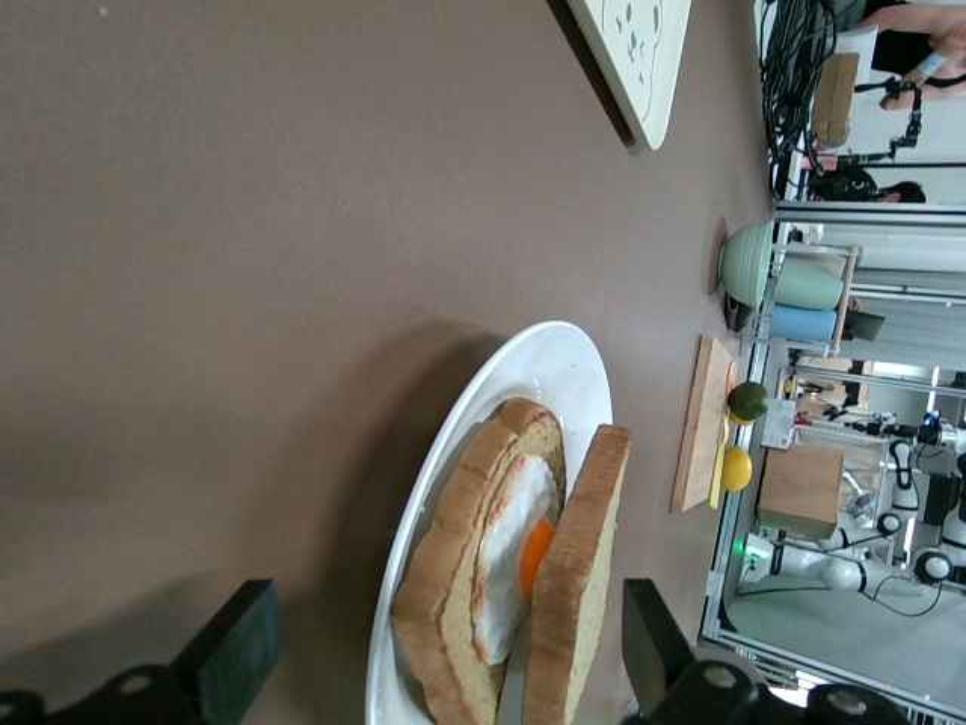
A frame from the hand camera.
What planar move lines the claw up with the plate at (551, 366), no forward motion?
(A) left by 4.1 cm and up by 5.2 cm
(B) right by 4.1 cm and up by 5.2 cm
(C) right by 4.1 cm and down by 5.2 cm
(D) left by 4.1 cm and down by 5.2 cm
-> (B)
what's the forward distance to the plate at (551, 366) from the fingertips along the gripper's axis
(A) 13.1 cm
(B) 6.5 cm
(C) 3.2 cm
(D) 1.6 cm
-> (A)
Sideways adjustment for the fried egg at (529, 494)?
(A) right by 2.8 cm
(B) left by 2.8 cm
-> (A)
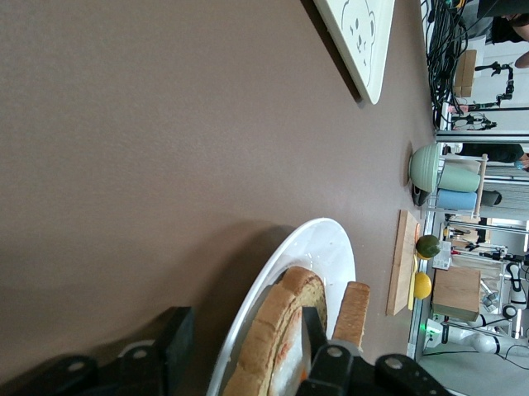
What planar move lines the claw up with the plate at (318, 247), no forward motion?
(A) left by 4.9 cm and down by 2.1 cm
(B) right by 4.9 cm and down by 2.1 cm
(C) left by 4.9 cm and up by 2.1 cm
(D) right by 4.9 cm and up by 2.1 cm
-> (D)
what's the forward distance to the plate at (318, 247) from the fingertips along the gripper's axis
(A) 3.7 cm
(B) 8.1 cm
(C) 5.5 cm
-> (B)
